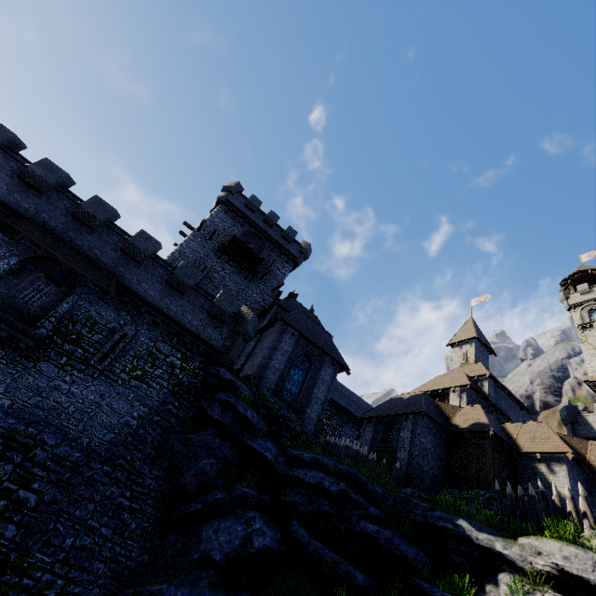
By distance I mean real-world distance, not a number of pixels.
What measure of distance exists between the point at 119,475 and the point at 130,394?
359 cm

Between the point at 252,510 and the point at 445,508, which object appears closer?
the point at 252,510

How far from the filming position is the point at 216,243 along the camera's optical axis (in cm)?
2831

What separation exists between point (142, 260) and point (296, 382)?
12730 mm

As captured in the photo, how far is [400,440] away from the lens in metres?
21.8

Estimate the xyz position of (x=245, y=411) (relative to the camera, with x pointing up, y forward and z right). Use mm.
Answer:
(-6200, 16328, -2883)

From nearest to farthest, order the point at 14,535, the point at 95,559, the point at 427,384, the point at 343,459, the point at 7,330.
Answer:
the point at 14,535, the point at 95,559, the point at 7,330, the point at 343,459, the point at 427,384

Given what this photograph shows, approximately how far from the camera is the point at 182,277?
1819 centimetres

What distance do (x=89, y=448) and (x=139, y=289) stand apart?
26.7ft

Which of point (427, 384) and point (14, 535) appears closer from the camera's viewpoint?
point (14, 535)

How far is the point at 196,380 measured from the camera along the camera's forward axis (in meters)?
17.2

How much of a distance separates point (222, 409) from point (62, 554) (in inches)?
306

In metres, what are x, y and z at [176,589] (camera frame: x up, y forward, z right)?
(-10.61, 10.87, -4.43)

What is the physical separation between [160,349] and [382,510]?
45.7 feet

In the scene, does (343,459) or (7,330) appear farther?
(343,459)

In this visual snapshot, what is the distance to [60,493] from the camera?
482 inches

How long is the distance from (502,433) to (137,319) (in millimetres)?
25933

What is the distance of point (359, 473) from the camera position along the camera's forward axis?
14.9 m

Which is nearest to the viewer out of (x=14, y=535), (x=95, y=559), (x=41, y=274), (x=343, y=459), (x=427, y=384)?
(x=14, y=535)

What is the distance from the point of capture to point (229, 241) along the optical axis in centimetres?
2722

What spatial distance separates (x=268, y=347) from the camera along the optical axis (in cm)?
2055

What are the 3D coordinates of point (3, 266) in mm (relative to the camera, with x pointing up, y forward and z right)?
(1490, 14234, -14079)

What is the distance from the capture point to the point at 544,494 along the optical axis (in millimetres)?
13766
